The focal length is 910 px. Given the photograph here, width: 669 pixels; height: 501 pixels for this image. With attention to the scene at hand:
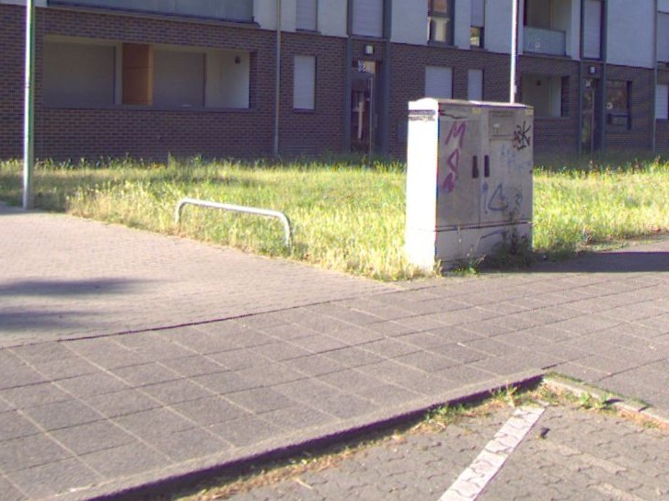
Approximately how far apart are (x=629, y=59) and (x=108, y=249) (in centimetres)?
3149

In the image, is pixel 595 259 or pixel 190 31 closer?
pixel 595 259

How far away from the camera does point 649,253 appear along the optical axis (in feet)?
30.4

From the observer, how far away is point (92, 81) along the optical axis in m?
22.6

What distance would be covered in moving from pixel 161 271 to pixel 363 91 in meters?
21.7

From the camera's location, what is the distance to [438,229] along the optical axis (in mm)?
7929

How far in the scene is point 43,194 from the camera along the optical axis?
1323 cm

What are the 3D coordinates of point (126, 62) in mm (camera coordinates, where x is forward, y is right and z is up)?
(22831, -5334, 4620)

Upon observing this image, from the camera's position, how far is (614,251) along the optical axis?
30.5 ft

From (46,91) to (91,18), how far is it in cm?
248

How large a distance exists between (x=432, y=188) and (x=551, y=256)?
5.26 feet

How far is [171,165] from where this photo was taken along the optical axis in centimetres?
1975

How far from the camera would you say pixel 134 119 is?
21469 millimetres

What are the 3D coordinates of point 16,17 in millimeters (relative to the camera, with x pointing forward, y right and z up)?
(19188, -6932, 4833)

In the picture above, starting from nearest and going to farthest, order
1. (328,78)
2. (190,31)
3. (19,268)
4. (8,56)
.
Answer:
(19,268)
(8,56)
(190,31)
(328,78)

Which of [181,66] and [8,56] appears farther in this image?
[181,66]

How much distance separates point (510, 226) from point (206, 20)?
51.2ft

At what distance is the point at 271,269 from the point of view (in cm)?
752

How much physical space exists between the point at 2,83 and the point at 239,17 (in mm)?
6706

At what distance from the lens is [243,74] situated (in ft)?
79.6

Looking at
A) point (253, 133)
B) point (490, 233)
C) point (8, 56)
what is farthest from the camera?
point (253, 133)

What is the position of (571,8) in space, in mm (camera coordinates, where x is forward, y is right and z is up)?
(33119, 8723, 8542)

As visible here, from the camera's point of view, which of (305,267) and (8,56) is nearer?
(305,267)
